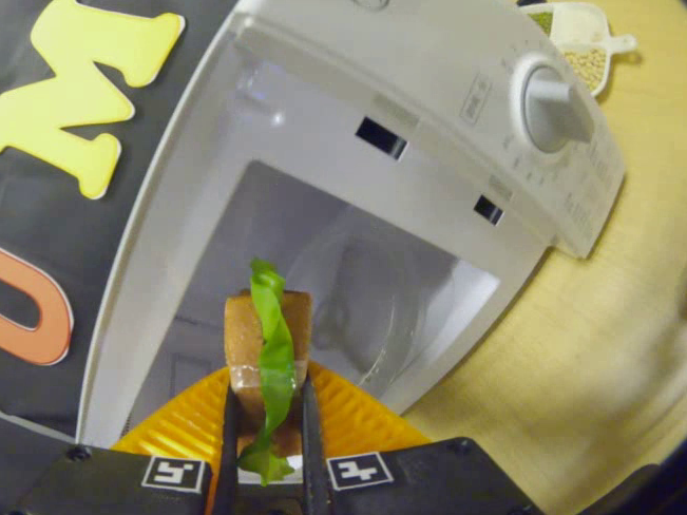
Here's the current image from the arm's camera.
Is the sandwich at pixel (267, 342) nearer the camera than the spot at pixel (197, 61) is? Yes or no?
Yes
